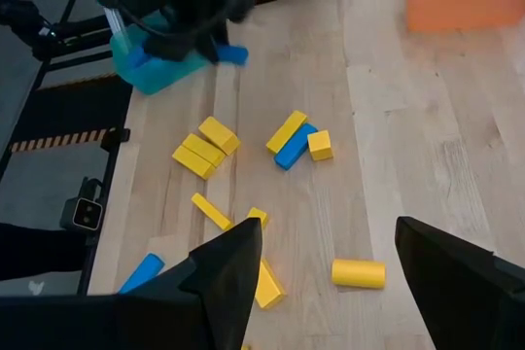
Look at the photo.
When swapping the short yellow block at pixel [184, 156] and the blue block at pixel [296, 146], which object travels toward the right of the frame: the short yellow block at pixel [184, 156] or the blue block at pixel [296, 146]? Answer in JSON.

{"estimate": "the short yellow block"}

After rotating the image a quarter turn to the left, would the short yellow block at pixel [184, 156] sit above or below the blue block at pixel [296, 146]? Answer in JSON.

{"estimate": "below"}

